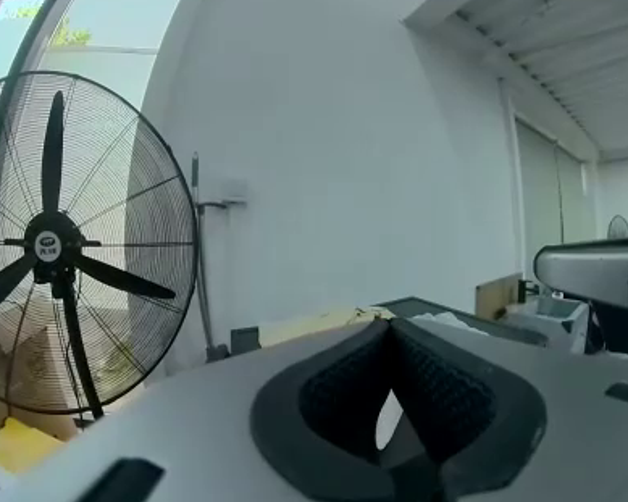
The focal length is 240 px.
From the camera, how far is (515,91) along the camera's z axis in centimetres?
140.9

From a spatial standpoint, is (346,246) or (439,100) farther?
(439,100)

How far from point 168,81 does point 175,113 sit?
130 mm

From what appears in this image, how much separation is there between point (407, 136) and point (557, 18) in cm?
156.8

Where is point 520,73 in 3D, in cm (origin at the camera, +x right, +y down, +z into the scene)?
(178.5, -157.0, 129.3)

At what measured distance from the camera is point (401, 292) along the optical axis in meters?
1.087

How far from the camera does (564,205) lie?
2140 mm

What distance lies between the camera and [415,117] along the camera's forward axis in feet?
3.437

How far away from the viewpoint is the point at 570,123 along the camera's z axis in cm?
179.5

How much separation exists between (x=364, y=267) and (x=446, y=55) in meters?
1.457

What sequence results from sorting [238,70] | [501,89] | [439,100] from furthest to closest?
[501,89]
[439,100]
[238,70]

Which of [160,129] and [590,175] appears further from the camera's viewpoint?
[590,175]

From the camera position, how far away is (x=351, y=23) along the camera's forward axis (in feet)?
2.876

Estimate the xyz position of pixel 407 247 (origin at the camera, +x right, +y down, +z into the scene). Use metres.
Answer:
(0.430, -0.006, 1.083)

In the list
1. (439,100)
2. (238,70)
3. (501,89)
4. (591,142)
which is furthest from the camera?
(591,142)

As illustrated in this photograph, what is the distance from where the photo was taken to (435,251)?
3.753ft

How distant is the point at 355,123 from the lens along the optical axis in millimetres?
946

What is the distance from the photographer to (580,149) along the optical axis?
219.3cm

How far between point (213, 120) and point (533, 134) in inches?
119.66

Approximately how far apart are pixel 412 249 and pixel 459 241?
363 millimetres

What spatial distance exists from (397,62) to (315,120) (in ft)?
2.063

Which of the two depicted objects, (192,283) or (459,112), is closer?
(192,283)

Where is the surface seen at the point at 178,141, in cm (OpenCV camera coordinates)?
(-47.2, -34.3, 75.7)
